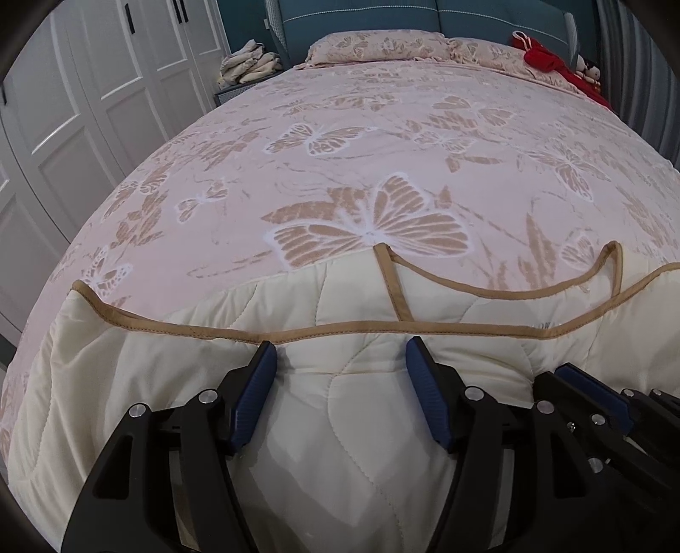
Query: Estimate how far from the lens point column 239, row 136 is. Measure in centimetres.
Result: 31.1 centimeters
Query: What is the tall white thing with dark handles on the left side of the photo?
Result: A wardrobe
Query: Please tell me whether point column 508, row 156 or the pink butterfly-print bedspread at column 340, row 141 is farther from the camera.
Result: The pink butterfly-print bedspread at column 340, row 141
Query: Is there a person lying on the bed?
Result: No, nobody is lying on the bed.
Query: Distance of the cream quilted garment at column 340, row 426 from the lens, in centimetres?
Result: 8.4 centimeters
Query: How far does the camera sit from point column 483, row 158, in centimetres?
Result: 19.0 centimeters
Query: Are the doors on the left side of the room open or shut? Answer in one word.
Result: Shut
